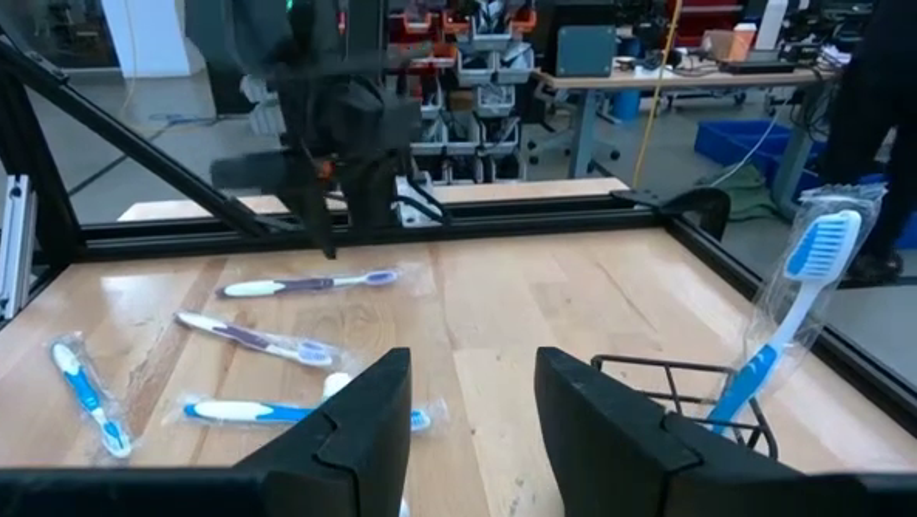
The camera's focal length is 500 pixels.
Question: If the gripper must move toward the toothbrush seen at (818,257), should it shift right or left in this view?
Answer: right

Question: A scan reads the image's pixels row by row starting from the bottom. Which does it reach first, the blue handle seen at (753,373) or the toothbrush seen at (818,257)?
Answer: the blue handle

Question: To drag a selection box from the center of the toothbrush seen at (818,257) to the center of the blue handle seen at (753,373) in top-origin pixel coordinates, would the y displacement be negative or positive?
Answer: positive

